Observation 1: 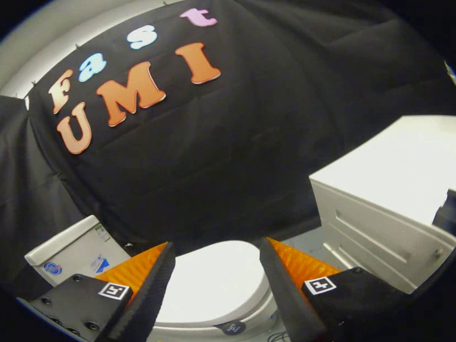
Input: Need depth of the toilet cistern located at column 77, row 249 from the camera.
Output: Around 37 centimetres
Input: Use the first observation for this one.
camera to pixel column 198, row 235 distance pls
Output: Around 113 centimetres
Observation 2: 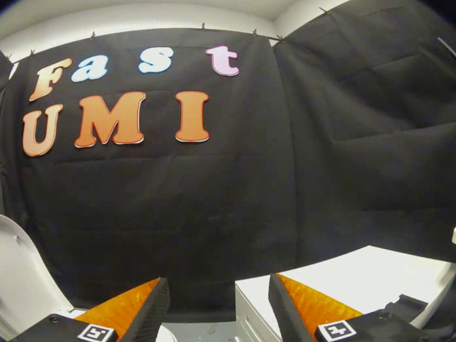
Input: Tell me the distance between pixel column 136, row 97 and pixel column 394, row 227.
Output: Around 148 centimetres
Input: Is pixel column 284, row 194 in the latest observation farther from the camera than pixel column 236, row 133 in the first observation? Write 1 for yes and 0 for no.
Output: 1
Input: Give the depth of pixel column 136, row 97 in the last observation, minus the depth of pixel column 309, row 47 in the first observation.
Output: 34 centimetres
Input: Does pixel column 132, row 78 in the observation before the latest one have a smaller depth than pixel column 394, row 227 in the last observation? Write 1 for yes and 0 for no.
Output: 0
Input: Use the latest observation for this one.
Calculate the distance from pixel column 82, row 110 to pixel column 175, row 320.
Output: Around 153 centimetres
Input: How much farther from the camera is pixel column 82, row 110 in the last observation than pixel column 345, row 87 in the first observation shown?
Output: 25 centimetres
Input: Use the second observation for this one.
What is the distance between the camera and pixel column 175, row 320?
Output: Around 94 centimetres
